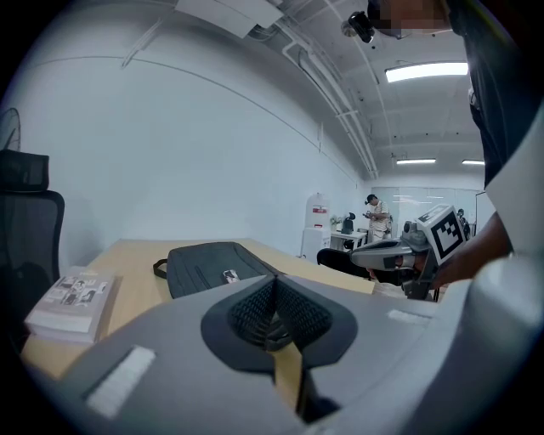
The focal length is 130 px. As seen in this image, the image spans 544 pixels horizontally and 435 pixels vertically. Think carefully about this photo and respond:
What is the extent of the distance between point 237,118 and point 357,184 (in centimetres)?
377.6

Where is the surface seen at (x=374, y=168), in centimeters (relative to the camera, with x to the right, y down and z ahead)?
(306.8, -144.3, 318.4)

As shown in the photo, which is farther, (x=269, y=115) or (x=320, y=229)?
(x=320, y=229)

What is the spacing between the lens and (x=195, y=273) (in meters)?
0.330

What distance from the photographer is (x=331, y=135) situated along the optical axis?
215.2 cm

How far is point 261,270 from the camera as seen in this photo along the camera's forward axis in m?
0.438

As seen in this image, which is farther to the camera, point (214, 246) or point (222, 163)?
point (222, 163)

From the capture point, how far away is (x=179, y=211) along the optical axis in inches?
29.70

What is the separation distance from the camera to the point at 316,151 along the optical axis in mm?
1786

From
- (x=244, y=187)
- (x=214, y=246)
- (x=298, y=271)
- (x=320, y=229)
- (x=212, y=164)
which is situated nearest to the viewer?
(x=214, y=246)

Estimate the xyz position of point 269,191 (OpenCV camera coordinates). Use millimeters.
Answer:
(-44, -241, 1251)

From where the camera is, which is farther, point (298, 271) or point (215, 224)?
point (215, 224)

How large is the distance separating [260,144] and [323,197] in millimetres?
994

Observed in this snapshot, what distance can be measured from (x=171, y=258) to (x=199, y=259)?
9.1 cm

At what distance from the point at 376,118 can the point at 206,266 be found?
13.688 ft

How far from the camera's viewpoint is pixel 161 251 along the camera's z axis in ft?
1.709

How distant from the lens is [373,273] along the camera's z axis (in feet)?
0.675

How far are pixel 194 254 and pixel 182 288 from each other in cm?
15.7

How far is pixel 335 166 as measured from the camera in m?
2.264

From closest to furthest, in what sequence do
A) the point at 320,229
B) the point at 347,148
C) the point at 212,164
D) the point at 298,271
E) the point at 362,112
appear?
1. the point at 298,271
2. the point at 212,164
3. the point at 320,229
4. the point at 362,112
5. the point at 347,148

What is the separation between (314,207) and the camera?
158.9cm

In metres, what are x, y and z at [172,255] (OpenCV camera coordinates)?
(-0.322, 0.127, 0.340)

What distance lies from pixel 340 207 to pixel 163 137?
9.513 feet
